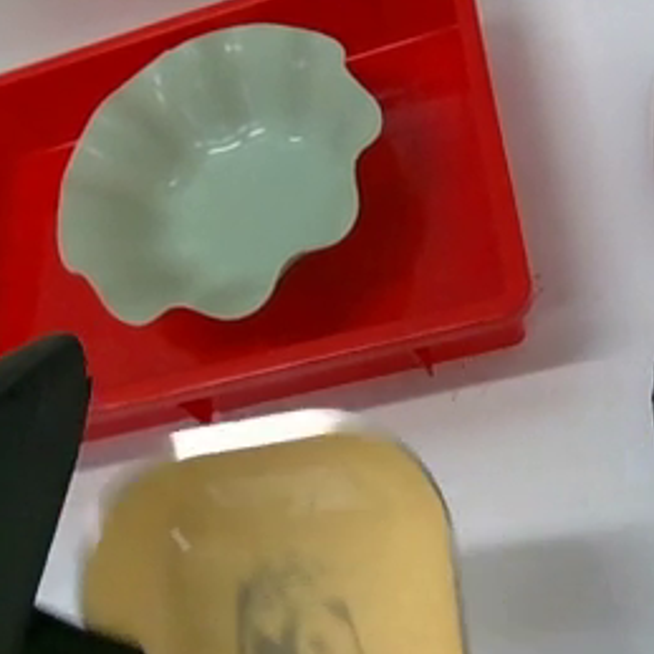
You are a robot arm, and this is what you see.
**Would you mind estimating how wide the scalloped plate seen at <210, 175> is? Measure in inches. Leave out the unit.**
8.3

**Estimate depth: the yellow plate seen at <284, 587>. Measure in inches. Leave out the unit.**
14.5

**Depth estimate for the scalloped plate seen at <210, 175>, please. Measure in inches. Leave out the unit.**
27.2

